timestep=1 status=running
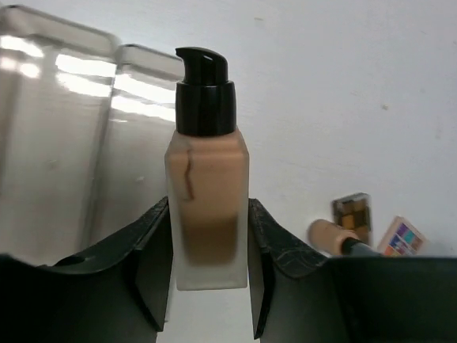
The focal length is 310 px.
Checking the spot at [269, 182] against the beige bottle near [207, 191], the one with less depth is the beige bottle near [207, 191].
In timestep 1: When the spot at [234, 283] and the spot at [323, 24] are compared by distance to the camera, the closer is the spot at [234, 283].
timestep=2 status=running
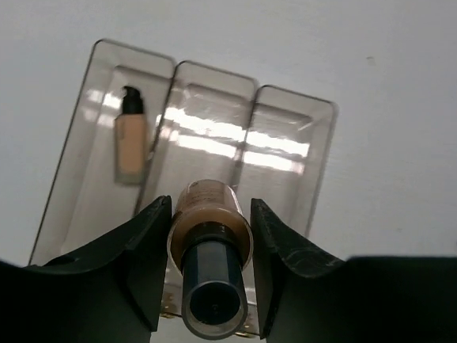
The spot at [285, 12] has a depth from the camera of 35.7 cm.
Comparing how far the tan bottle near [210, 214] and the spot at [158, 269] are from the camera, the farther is the tan bottle near [210, 214].
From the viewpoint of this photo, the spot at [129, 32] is 34.4 cm away.
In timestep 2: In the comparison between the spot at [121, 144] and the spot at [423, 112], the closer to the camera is the spot at [121, 144].
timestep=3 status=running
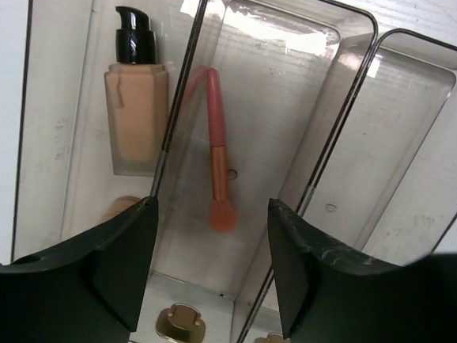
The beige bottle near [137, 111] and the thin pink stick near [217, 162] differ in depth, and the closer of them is the beige bottle.
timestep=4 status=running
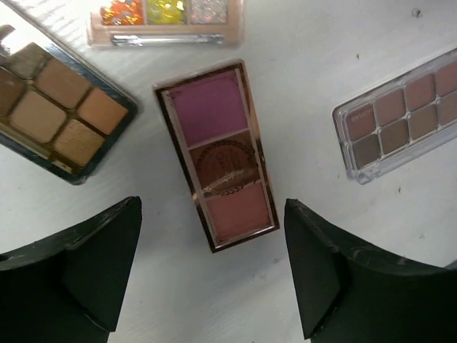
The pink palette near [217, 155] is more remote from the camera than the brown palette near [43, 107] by 3.1 cm.
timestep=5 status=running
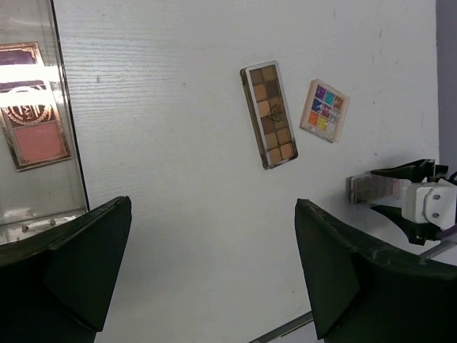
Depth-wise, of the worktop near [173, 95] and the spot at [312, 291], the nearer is the spot at [312, 291].
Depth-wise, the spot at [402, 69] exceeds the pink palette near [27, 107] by 26.2 cm.
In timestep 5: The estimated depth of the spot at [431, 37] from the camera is 57.0 cm.
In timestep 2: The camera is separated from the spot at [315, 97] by 35.7 cm.
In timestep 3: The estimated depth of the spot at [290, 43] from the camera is 19.5 cm.
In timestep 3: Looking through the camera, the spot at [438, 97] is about 19.9 cm away.
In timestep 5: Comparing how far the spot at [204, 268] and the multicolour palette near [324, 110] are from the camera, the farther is the multicolour palette near [324, 110].
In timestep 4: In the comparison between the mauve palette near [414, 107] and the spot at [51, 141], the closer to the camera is the spot at [51, 141].
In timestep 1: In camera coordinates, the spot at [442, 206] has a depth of 47.4 cm.
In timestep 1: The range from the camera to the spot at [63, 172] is 28.6 cm.
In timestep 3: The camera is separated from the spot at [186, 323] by 23.1 cm.
